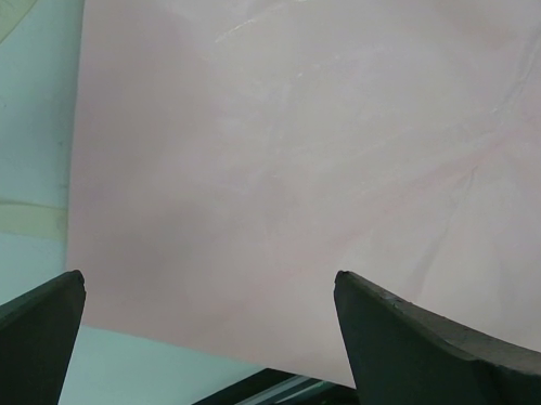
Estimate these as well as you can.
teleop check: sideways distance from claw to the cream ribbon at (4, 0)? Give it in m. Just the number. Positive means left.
+0.118
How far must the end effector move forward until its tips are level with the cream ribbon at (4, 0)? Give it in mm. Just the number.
174
